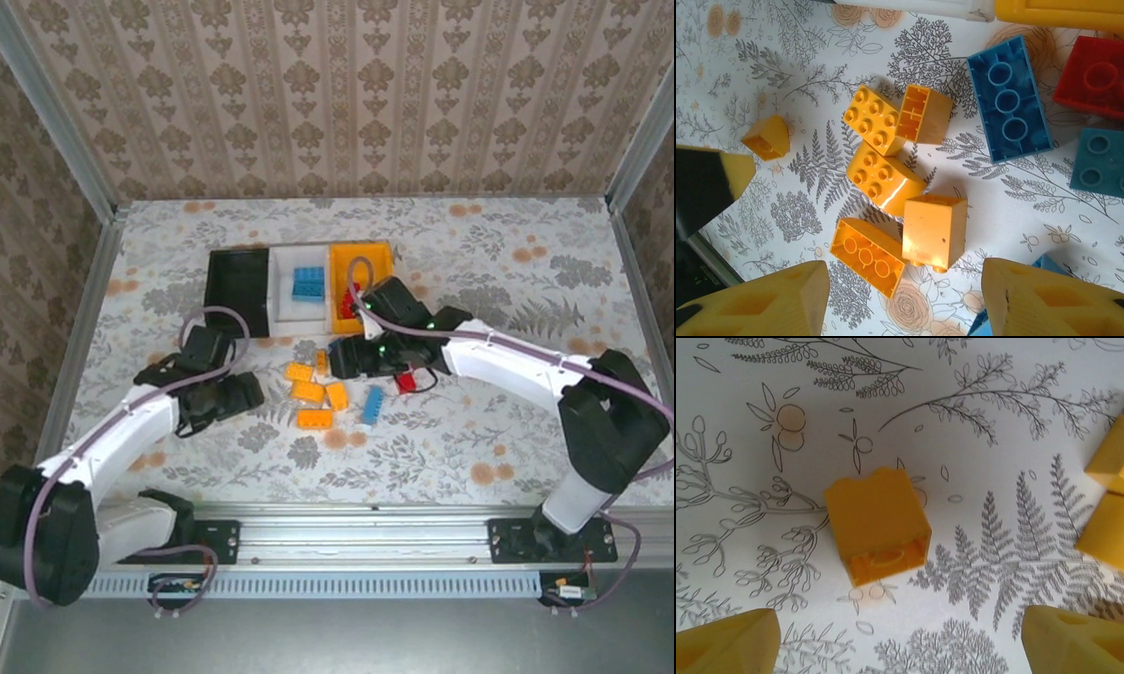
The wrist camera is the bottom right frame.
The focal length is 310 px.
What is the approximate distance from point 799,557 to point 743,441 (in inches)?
1.97

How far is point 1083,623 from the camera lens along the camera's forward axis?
3.02 inches

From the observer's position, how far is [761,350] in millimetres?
111

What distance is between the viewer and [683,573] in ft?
0.384

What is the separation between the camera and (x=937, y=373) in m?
0.126

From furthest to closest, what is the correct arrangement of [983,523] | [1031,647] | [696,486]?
[983,523] → [696,486] → [1031,647]

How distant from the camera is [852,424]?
12.2 centimetres

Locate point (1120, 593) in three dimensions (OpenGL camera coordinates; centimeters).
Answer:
(11.9, -4.7, -16.5)

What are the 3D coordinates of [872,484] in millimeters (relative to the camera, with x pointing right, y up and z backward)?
(-10, 8, -117)

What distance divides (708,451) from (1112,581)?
200 mm

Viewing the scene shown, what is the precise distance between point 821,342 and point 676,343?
0.160 ft

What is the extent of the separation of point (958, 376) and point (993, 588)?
0.097 meters

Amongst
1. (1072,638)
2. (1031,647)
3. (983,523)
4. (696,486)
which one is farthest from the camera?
(983,523)

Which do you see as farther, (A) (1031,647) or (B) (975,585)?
(B) (975,585)

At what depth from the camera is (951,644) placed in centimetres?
14.8

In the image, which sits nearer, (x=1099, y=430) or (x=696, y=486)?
(x=696, y=486)

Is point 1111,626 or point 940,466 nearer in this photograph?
point 1111,626

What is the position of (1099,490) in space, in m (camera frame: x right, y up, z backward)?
(0.099, 0.008, -0.152)

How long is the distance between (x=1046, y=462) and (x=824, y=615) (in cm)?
12.2

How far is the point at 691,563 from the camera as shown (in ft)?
0.384

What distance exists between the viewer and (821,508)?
124 millimetres

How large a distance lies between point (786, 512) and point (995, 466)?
9.2 centimetres

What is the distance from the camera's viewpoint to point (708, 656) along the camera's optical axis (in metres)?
0.064
